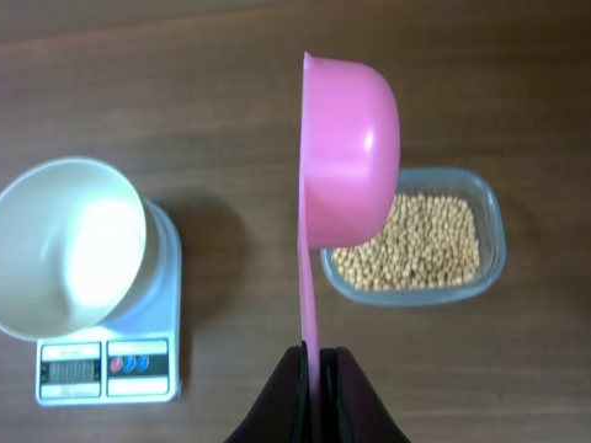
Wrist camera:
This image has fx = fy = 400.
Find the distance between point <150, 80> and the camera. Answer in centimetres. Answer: Roughly 53.2 centimetres from the viewpoint.
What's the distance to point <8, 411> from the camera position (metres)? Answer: 0.443 metres from the camera.
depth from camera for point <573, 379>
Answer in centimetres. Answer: 35.8 centimetres.
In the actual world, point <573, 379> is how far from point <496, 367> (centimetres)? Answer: It's about 7.0 centimetres.
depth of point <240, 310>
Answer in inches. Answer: Roughly 16.9 inches from the viewpoint.
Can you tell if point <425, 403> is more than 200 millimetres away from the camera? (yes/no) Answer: yes
